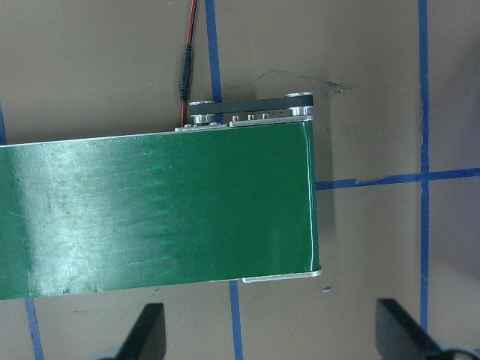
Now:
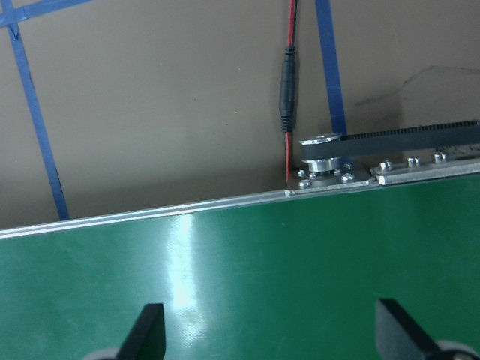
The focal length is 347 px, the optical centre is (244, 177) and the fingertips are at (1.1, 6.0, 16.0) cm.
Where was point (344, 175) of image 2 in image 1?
[212, 122]
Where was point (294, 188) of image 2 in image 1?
[181, 127]
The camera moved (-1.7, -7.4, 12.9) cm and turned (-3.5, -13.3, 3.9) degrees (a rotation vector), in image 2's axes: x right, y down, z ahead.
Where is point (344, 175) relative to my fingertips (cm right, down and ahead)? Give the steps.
In image 1: (212, 122)
Lens distortion: small
Without the rotation = (212, 122) rotated by (3.5, 13.3, -3.9) degrees = (289, 99)
Shift in y = 99 - 175 = -76 px
Pixels from centre = 99 - 177 = -78 px
Depth = (focal length × move down - pixels from centre × move ahead) / shift = (347 × (-7.4) - (-78) × 12.9) / (-76) = (-2567.8 - (-1006.2)) / (-76) = -1561.6 / (-76) = 20.5 cm
Right of the camera = (x - centre x) × depth / focal length = (344 - 244) × 20.5 / 347 = 5.9 cm
Down from the camera = (y - centre y) × depth / focal length = (175 - 177) × 20.5 / 347 = -0.1 cm
Offset = (right, down, depth) - fingertips = (5.9, -0.1, 20.5) - (1.1, 6.0, 16.0) = (4.8, -6.1, 4.5) cm
Between the fingers? no
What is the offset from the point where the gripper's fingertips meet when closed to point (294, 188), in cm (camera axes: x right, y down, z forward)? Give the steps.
In image 1: (181, 127)
Lens distortion: small
Without the rotation = (181, 127) rotated by (3.5, 13.3, -3.9) degrees = (258, 108)
Shift in y = 108 - 188 = -80 px
Pixels from centre = 108 - 177 = -69 px
Depth = (focal length × move down - pixels from centre × move ahead) / shift = (347 × (-7.4) - (-69) × 12.9) / (-80) = (-2567.8 - (-890.1)) / (-80) = -1677.7 / (-80) = 21.0 cm
Right of the camera = (x - centre x) × depth / focal length = (294 - 244) × 21.0 / 347 = 3.0 cm
Down from the camera = (y - centre y) × depth / focal length = (188 - 177) × 21.0 / 347 = 0.7 cm
Offset = (right, down, depth) - fingertips = (3.0, 0.7, 21.0) - (1.1, 6.0, 16.0) = (1.9, -5.3, 5.0) cm
Between the fingers? no
